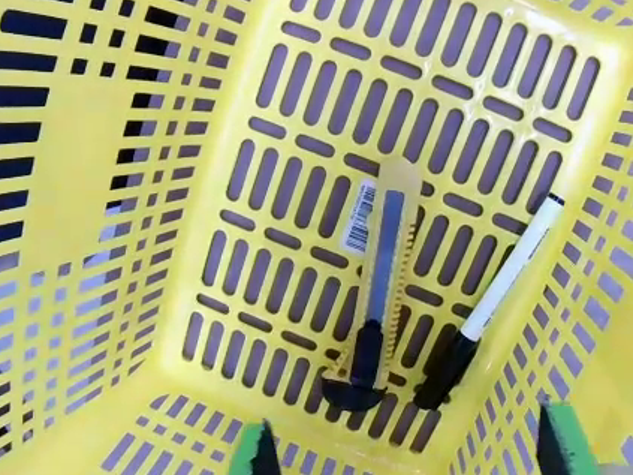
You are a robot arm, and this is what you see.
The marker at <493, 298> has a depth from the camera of 0.27 m.
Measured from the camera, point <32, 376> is 0.21 m away.
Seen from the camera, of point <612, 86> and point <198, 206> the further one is point <198, 206>.
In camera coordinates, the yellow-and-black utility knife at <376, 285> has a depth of 0.28 m.
